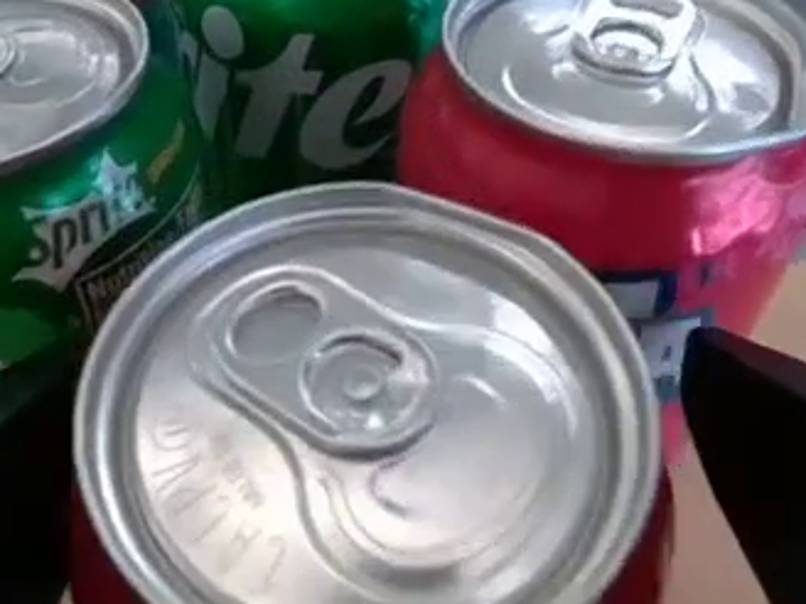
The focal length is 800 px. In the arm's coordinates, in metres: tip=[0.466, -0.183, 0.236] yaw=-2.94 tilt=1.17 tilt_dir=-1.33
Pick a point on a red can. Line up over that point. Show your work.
Red can: pixel (364, 386)
Where the gripper would land: (407, 372)
Offset right in the picture: about -0.004 m
Offset up in the picture: about -0.022 m
Picture right, in the arm's axes = (cos(yaw), sin(yaw)) = (cos(-2.94), sin(-2.94)) = (-0.980, -0.200)
Picture up, in the arm's axes = (-sin(yaw), cos(yaw)) = (0.200, -0.980)
Move = offset right * picture right + offset up * picture up = -0.004 * (-0.980, -0.200) + (-0.022) * (0.200, -0.980) = (0.000, 0.022) m
Goal = tip + move = (0.466, -0.183) + (0.000, 0.022) = (0.466, -0.161) m
Distance to move = sqrt(0.000^2 + 0.022^2) = 0.022 m
Already lined up (within 0.02 m)? 0.022 >= 0.02, so no
